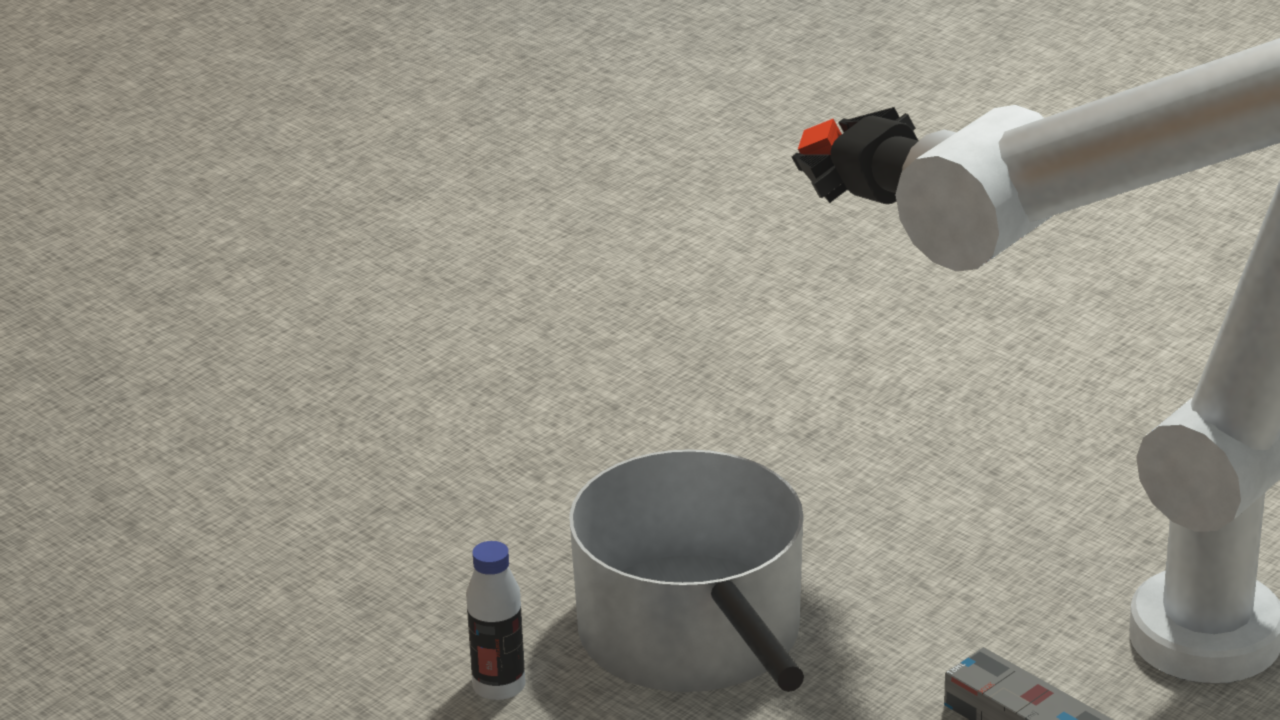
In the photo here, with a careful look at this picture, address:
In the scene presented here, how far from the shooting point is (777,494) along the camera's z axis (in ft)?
8.734

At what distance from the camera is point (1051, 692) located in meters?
2.518

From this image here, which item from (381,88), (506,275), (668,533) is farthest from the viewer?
(381,88)

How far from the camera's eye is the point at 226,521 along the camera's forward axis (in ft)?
9.245

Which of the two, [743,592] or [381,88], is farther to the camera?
[381,88]

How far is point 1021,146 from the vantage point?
237.3cm

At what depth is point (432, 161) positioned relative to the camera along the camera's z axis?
339.5 cm

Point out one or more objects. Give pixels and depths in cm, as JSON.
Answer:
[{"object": "block", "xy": [819, 138], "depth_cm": 265.9}, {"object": "pot", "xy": [685, 542], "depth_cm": 274.0}]

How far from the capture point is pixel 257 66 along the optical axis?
3.605m

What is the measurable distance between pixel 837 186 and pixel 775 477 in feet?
0.857

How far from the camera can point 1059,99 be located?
11.422 feet

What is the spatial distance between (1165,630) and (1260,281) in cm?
35.9

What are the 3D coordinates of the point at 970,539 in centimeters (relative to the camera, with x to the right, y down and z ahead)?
(29.9, 16.2, 276.4)

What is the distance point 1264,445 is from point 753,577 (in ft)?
1.417

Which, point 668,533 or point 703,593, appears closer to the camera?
point 703,593

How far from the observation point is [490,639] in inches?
100.46

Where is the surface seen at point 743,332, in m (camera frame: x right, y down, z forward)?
(0.104, -0.028, 3.074)
